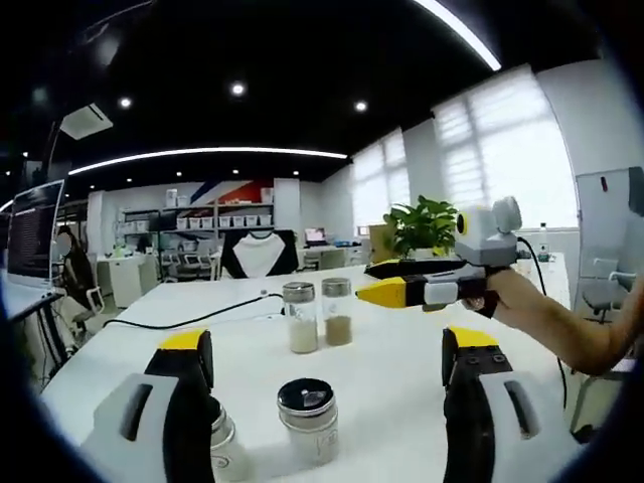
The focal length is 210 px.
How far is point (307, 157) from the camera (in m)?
4.991
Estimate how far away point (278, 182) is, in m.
5.276
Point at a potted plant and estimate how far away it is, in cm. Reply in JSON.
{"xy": [424, 226], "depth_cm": 82.8}
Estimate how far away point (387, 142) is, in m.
3.324
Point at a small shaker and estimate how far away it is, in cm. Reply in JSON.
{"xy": [307, 407], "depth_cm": 11.0}
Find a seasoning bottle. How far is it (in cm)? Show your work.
Pixel: (336, 289)
Endpoints: (323, 312), (350, 311)
Size in pixels = √((350 − 323)² + (312 − 311)²) = 27 px
Real size ≈ 4.9 cm
Depth = focal length × real size / size in pixels = 210 × 4.9 / 27 = 38.1 cm
